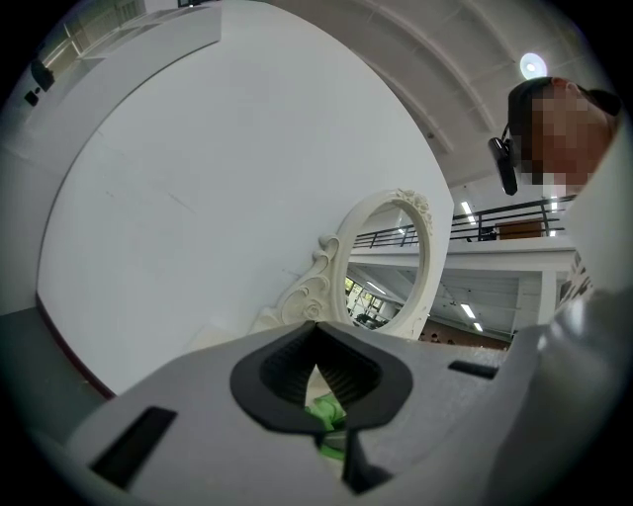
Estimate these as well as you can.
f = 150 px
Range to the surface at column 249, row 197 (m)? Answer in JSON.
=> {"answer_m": 0.405}
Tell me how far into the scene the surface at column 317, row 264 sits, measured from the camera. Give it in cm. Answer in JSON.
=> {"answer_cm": 45.6}
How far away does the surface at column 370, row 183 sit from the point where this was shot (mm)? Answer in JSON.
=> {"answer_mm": 572}
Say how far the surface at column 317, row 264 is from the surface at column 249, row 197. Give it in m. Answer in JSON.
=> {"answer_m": 0.289}
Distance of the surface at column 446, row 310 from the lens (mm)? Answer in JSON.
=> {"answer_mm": 4399}
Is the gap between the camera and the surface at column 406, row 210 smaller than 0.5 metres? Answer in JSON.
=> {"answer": false}
